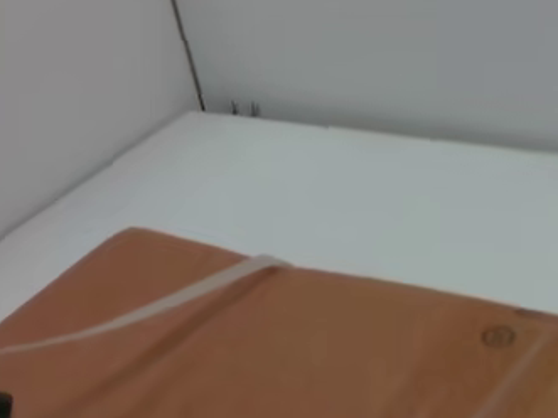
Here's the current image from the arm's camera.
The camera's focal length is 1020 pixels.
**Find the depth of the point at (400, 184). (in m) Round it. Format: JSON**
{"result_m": 0.77}

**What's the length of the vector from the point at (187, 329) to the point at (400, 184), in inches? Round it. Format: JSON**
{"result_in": 9}

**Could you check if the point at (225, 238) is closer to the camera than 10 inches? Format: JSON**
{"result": false}

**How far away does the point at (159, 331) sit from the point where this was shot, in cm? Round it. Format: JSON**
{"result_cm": 65}

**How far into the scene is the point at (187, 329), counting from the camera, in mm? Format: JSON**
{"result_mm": 647}

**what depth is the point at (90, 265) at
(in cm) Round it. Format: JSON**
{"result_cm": 75}

